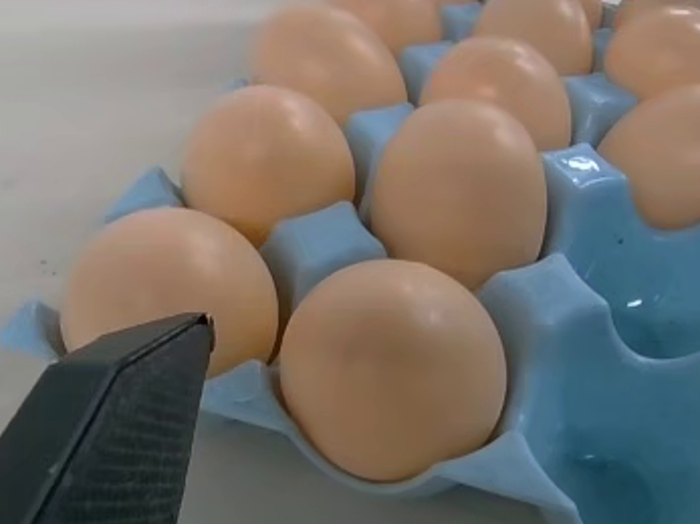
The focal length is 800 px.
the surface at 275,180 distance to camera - 14.9 cm
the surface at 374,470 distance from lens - 11.3 cm
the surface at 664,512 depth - 12.2 cm
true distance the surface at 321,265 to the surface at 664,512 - 7.0 cm
